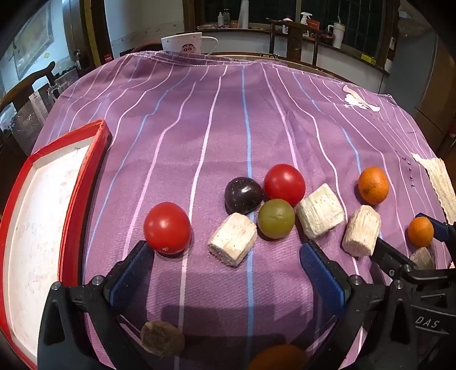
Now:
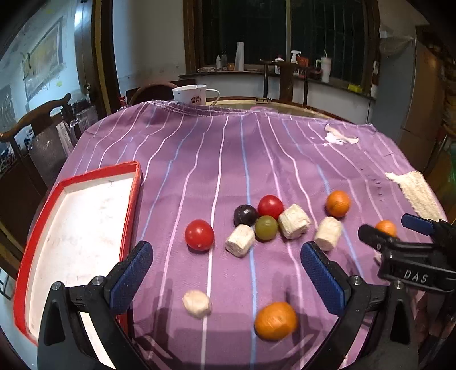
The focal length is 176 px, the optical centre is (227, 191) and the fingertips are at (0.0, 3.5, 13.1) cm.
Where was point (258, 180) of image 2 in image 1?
[264, 140]
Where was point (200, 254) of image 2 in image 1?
[169, 258]
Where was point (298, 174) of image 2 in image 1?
[319, 136]
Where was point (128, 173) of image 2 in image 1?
[93, 136]
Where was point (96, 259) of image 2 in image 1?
[52, 252]
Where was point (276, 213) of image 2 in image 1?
[294, 197]
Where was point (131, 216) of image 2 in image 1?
[83, 192]
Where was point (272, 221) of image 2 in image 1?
[287, 210]
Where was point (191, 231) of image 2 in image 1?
[152, 223]
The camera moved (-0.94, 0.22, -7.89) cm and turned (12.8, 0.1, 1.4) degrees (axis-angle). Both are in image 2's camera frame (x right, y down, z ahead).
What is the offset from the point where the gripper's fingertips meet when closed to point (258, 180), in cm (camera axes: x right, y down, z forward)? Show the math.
In image 1: (264, 140)
Lens distortion: small
Corrected for the turn = (264, 140) rotated by (-12.8, -0.1, -1.4) degrees = (262, 180)
Shift in x = 262 - 258 = 4 px, too small to triangulate
Depth ~ 25.6 cm
Right of the camera = (x - centre x) * depth / focal length = (258 - 227) * 25.6 / 176 = 4.5 cm
Down from the camera = (y - centre y) * depth / focal length = (180 - 191) * 25.6 / 176 = -1.6 cm
From the fingertips = (right, down, depth) - fingertips = (4.5, -1.6, 25.6) - (0.0, 3.5, 13.1) = (4.5, -5.1, 12.5) cm
Between the fingers? no
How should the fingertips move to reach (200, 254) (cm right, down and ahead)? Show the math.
In image 1: (169, 258)
Lens distortion: small
Corrected for the turn = (169, 258) rotated by (-12.8, -0.1, -1.4) degrees = (164, 310)
Shift in y = 310 - 254 = 56 px
Pixels from centre = 310 - 191 = 119 px
Depth = (focal length * move down - pixels from centre * move ahead) / shift = (176 * 0.22 - 119 * (-7.89)) / 56 = (38.72 - (-938.91)) / 56 = 977.63 / 56 = 17.5 cm
Right of the camera ~ -2.8 cm
Down from the camera ~ 6.6 cm
From the fingertips = (right, down, depth) - fingertips = (-2.8, 6.6, 17.5) - (0.0, 3.5, 13.1) = (-2.8, 3.1, 4.4) cm
Between the fingers? no
